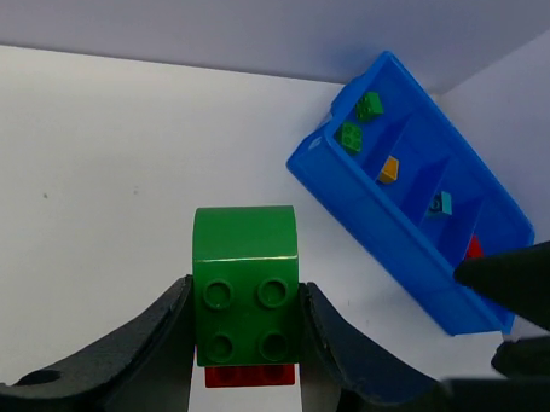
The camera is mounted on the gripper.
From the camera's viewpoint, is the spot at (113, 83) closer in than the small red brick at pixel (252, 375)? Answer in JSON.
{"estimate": false}
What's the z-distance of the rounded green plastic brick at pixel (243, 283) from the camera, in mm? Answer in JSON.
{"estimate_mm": 139}
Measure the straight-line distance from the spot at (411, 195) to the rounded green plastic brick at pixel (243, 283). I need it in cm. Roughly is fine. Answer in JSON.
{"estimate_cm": 56}
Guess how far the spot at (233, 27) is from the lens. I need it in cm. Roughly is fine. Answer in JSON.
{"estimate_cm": 50}
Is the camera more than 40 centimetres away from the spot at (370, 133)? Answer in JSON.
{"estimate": true}
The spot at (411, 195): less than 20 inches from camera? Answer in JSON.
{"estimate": false}
